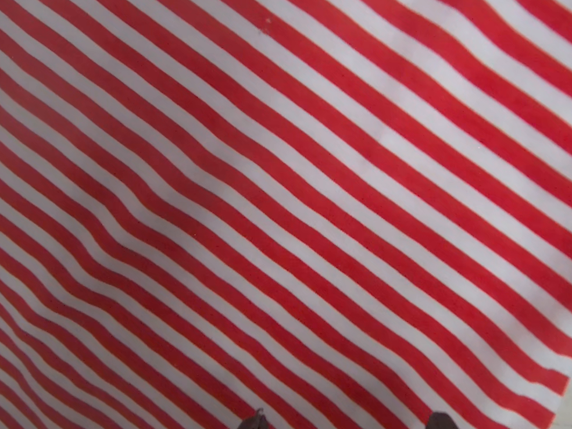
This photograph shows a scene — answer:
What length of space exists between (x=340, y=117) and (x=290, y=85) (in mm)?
16

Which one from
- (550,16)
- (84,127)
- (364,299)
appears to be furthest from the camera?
(84,127)

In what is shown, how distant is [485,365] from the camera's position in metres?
0.10

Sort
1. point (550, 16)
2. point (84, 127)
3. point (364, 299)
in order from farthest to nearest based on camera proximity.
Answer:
point (84, 127) → point (364, 299) → point (550, 16)

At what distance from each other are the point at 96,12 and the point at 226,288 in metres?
0.08

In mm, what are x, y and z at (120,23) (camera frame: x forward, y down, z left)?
(119, -50, 45)

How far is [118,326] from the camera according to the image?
0.445 ft

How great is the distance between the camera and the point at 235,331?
123 millimetres

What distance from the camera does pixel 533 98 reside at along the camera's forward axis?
3.43 inches

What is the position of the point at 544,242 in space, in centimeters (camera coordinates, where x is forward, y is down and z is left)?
(9.1, 0.7, -6.6)

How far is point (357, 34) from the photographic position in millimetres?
98

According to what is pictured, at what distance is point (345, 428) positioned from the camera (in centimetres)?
11.6

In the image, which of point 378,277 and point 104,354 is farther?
point 104,354

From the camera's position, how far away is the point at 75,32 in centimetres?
12.4

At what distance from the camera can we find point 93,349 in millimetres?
140

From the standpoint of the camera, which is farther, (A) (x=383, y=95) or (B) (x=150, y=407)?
(B) (x=150, y=407)

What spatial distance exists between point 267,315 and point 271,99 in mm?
58

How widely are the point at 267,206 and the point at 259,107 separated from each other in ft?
0.08

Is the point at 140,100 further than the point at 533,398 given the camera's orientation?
Yes

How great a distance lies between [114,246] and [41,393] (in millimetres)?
62

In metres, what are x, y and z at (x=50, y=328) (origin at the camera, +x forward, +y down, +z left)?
(0.144, 0.037, 0.078)

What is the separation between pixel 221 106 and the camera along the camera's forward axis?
113mm

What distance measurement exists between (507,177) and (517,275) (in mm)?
24
